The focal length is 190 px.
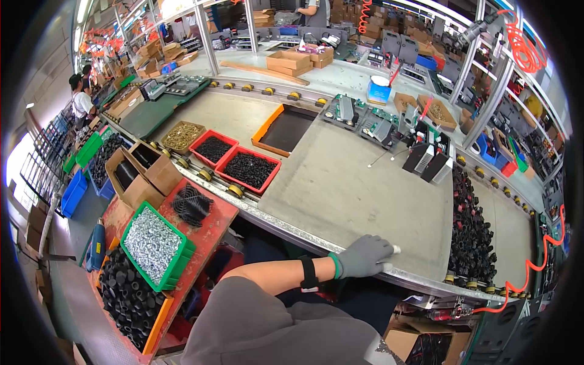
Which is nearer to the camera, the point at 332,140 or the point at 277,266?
the point at 277,266

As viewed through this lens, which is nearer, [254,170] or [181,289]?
[181,289]

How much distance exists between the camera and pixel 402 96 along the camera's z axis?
28.89 inches

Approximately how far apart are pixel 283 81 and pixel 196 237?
816mm

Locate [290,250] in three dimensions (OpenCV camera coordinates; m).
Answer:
(-0.005, 0.265, 0.692)

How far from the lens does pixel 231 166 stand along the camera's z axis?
60.6 cm

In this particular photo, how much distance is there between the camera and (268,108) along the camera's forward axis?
87.9 centimetres

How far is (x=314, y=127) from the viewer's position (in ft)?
2.190

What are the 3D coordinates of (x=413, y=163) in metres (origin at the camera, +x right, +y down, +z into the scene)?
(0.388, -0.059, 0.507)

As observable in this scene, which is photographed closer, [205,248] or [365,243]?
[365,243]

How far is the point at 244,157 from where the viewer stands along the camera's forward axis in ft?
2.047

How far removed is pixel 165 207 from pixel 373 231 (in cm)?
63.9

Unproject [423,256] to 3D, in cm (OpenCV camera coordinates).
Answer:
(35.6, 20.4, 38.3)

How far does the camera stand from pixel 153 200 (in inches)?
19.02

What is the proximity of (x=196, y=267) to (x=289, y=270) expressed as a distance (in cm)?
26.8

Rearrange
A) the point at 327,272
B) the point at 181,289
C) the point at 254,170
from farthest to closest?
the point at 254,170 > the point at 181,289 > the point at 327,272

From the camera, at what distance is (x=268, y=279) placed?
307 mm

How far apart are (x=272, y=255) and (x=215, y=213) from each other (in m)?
0.284

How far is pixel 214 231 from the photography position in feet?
1.536

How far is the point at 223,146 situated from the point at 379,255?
644 mm

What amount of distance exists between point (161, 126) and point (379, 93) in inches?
43.57

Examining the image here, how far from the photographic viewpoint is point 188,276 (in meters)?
0.396

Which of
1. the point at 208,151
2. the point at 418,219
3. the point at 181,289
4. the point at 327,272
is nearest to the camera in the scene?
the point at 327,272
